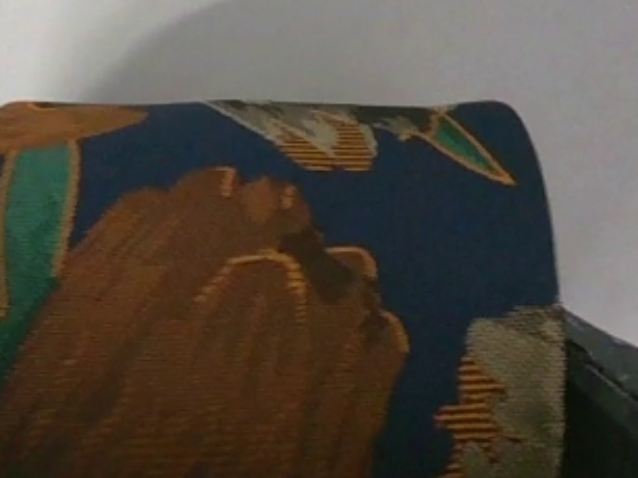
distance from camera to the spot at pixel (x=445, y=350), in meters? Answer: 0.094 meters.
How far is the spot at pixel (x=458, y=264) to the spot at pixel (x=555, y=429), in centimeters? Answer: Estimated: 1.9 centimeters.
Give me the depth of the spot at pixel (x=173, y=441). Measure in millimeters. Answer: Maybe 92 millimeters.
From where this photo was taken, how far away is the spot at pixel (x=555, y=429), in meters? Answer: It's roughly 0.094 meters from the lens.
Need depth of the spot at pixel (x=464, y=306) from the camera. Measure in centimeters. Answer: Approximately 9.5 centimeters.
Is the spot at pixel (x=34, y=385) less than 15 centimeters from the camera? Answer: Yes
